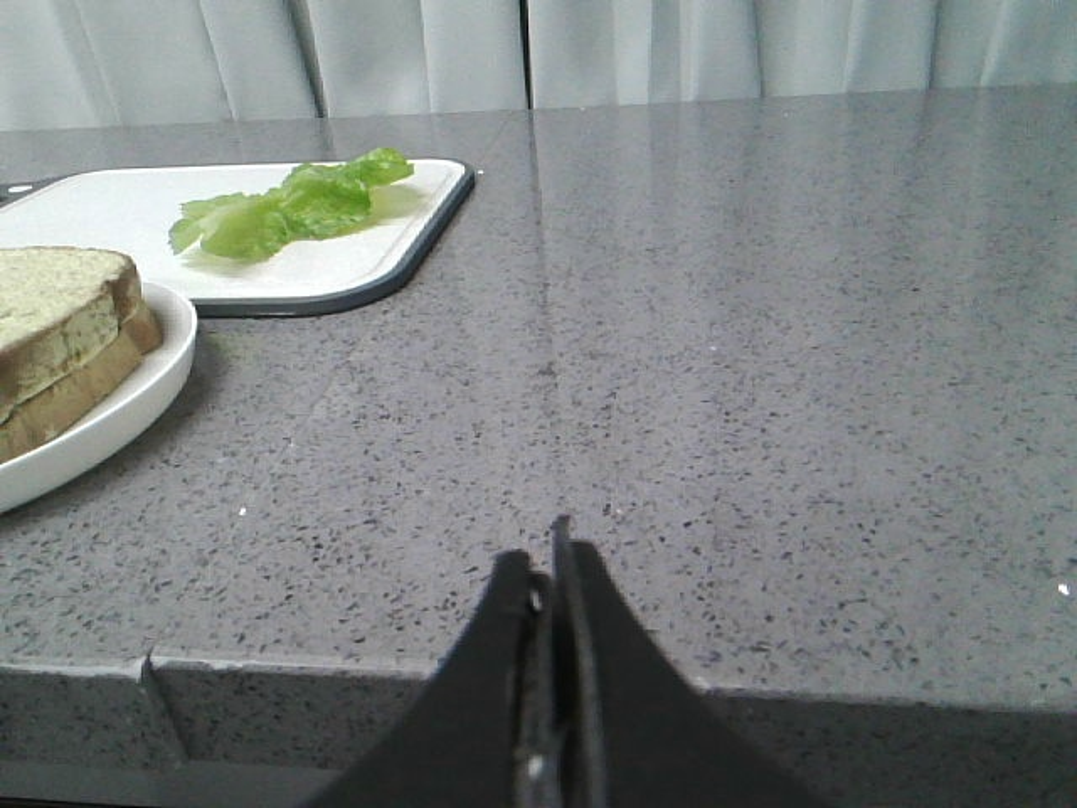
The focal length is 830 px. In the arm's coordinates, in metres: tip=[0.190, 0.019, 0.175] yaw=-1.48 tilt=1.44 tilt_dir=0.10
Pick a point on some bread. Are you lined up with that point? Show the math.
Bread: pixel (79, 327)
Where the gripper would land, going straight down: below the picture
Offset right in the picture: about -0.172 m
Offset up in the picture: about 0.189 m
Picture right, in the arm's axes = (cos(yaw), sin(yaw)) = (cos(-1.48), sin(-1.48)) = (0.091, -0.996)
Picture up, in the arm's axes = (-sin(yaw), cos(yaw)) = (0.996, 0.091)
Move = offset right * picture right + offset up * picture up = -0.172 * (0.091, -0.996) + 0.189 * (0.996, 0.091) = (0.173, 0.189) m
New position = tip + move = (0.190, 0.019) + (0.173, 0.189) = (0.363, 0.208) m
Distance to move = sqrt(0.173^2 + 0.189^2) = 0.256 m
Lined up (within 0.02 m)? 0.256 >= 0.02, so no
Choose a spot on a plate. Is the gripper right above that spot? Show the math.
Plate: pixel (147, 391)
Where the gripper would land, going straight down: below the picture
Offset right in the picture: about -0.142 m
Offset up in the picture: about 0.165 m
Picture right, in the arm's axes = (cos(yaw), sin(yaw)) = (cos(-1.48), sin(-1.48)) = (0.091, -0.996)
Picture up, in the arm's axes = (-sin(yaw), cos(yaw)) = (0.996, 0.091)
Move = offset right * picture right + offset up * picture up = -0.142 * (0.091, -0.996) + 0.165 * (0.996, 0.091) = (0.151, 0.156) m
New position = tip + move = (0.190, 0.019) + (0.151, 0.156) = (0.341, 0.175) m
Distance to move = sqrt(0.151^2 + 0.156^2) = 0.217 m
Lined up (within 0.02 m)? 0.217 >= 0.02, so no
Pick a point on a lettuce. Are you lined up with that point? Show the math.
Lettuce: pixel (323, 201)
Where the gripper would land, going straight down: below the picture
Offset right in the picture: about -0.124 m
Offset up in the picture: about 0.367 m
Picture right, in the arm's axes = (cos(yaw), sin(yaw)) = (cos(-1.48), sin(-1.48)) = (0.091, -0.996)
Picture up, in the arm's axes = (-sin(yaw), cos(yaw)) = (0.996, 0.091)
Move = offset right * picture right + offset up * picture up = -0.124 * (0.091, -0.996) + 0.367 * (0.996, 0.091) = (0.354, 0.157) m
New position = tip + move = (0.190, 0.019) + (0.354, 0.157) = (0.544, 0.176) m
Distance to move = sqrt(0.354^2 + 0.157^2) = 0.387 m
Lined up (within 0.02 m)? 0.387 >= 0.02, so no
